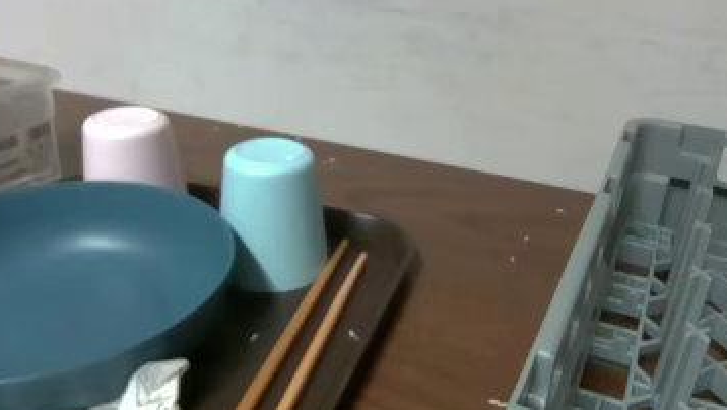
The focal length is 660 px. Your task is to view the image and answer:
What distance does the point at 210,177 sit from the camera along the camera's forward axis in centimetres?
60.6

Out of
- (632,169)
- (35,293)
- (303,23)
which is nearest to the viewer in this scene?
(35,293)

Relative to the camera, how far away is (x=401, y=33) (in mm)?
620

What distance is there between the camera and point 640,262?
18.10 inches

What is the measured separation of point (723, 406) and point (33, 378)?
327 mm

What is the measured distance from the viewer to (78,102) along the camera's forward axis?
77.2 cm

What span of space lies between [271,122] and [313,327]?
14.28 inches

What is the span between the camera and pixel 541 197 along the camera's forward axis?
22.99 inches

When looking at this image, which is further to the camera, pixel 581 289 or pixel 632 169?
pixel 632 169

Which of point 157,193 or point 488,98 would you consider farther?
point 488,98

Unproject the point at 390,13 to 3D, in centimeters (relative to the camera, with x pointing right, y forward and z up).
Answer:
(2.7, 61.7, 17.5)

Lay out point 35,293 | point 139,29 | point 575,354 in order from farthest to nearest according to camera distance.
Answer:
point 139,29 → point 35,293 → point 575,354

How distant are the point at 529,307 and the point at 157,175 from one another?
0.27 meters

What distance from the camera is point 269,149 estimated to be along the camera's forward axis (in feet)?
1.42

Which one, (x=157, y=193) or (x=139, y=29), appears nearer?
(x=157, y=193)

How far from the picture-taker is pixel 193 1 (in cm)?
69.9

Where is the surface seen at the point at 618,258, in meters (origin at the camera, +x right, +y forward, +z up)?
(0.187, 0.465, -0.039)

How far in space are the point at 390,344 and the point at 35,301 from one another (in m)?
0.22

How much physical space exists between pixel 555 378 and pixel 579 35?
393mm

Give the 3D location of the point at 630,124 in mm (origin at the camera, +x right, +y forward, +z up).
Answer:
(194, 465, 58)

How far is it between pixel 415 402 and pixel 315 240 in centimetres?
13.8

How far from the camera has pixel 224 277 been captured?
35.1 centimetres

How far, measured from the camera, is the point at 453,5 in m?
0.59
